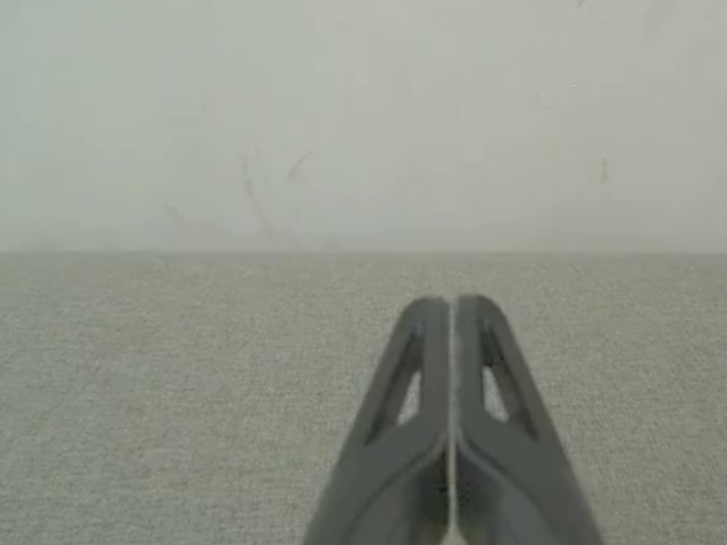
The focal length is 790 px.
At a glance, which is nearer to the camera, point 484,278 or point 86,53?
point 484,278

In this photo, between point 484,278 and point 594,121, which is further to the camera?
point 594,121

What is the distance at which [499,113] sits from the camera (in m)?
0.559

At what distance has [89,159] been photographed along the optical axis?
608mm

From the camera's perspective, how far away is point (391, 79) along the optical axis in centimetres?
55.3

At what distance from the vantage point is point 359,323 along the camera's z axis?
0.381 m

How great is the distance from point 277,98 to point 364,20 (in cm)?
8.5

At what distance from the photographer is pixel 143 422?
0.322 meters

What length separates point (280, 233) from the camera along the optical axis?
62.7 cm

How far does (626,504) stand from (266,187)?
0.409m

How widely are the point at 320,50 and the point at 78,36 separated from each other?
0.533 ft

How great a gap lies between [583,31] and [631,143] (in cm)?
9.4

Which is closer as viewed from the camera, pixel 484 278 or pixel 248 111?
pixel 484 278

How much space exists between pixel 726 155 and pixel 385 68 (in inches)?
10.31

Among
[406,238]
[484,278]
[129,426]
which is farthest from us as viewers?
[406,238]

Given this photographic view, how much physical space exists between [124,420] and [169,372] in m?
0.035

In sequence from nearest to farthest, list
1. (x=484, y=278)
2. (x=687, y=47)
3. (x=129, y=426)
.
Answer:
(x=129, y=426), (x=484, y=278), (x=687, y=47)

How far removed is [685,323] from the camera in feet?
1.197

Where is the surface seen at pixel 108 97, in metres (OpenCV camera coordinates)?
(-0.177, -0.124, 0.580)

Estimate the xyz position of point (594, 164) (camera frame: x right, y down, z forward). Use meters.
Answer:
(0.172, -0.081, 0.573)

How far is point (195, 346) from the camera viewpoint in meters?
0.373

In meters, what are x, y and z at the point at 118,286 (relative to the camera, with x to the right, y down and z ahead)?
(-0.127, 0.007, 0.434)

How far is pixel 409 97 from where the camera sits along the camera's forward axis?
21.99 inches
